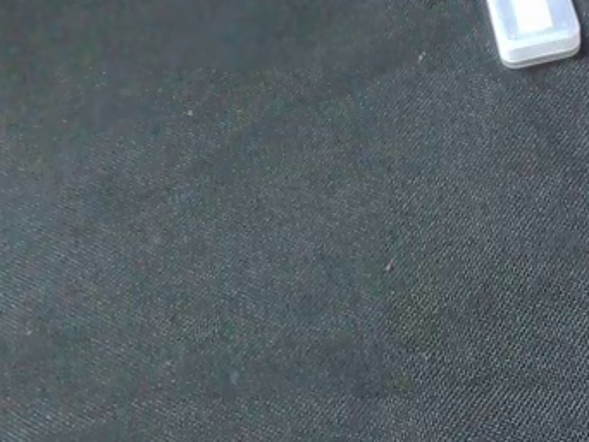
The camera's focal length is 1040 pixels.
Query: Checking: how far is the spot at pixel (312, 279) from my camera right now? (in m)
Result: Roughly 0.409 m.
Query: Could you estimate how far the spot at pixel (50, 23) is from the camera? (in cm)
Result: I'd say 51.9 cm.
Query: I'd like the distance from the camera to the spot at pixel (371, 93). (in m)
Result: 0.455 m from the camera.
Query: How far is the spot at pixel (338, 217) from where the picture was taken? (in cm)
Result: Around 42.2 cm.
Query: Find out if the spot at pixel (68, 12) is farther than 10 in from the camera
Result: Yes
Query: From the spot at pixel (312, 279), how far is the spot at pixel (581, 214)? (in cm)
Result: It's about 10.8 cm.
